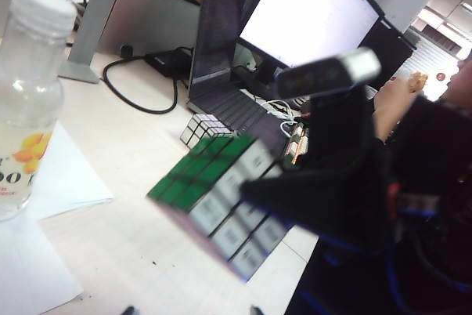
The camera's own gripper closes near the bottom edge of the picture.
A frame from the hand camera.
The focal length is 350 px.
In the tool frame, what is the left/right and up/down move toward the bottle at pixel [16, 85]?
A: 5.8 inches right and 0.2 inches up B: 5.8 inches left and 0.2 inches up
B
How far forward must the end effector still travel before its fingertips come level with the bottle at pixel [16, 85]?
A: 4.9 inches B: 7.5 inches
B
